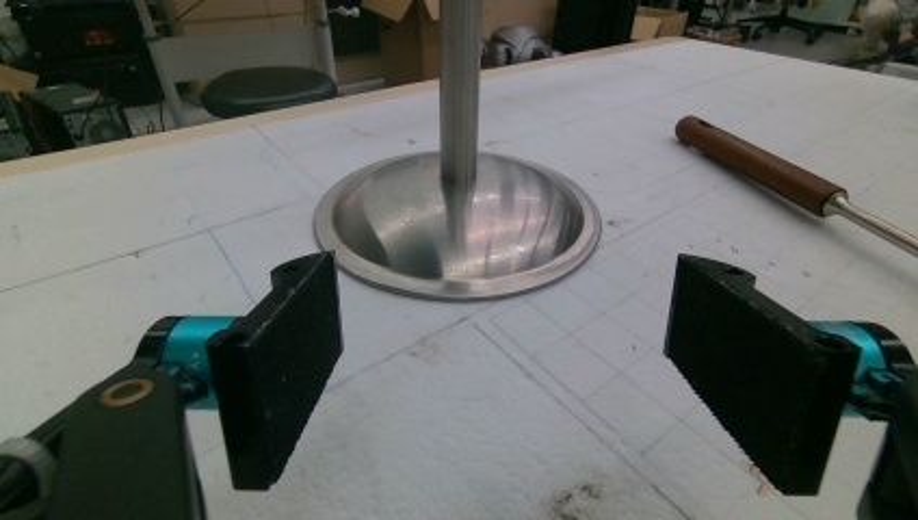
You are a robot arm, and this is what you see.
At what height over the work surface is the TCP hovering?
I'd estimate 5.4 cm.
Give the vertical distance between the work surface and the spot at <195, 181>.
It's 0.0 cm up.
